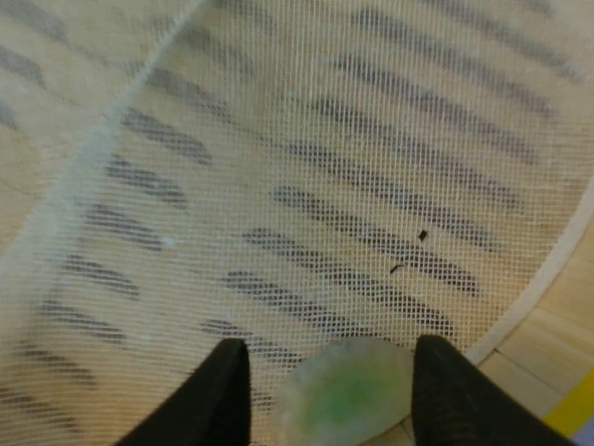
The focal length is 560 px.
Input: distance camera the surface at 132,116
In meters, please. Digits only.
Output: 0.154
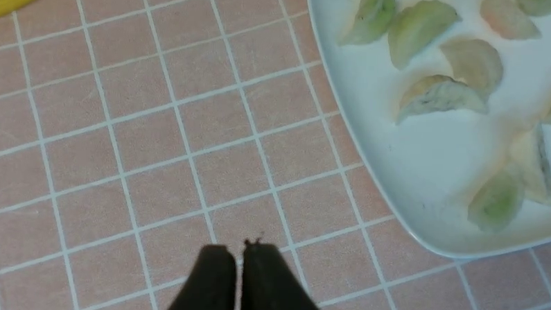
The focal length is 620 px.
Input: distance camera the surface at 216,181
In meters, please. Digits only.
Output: 0.414
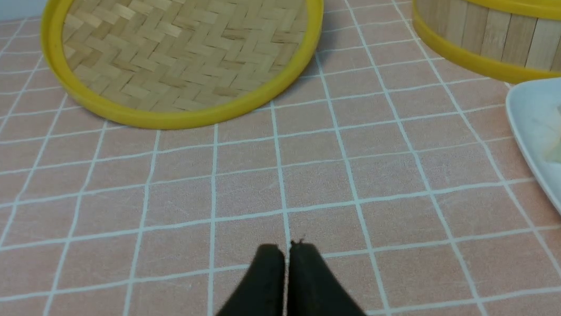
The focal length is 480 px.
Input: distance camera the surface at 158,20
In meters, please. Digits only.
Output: 0.473
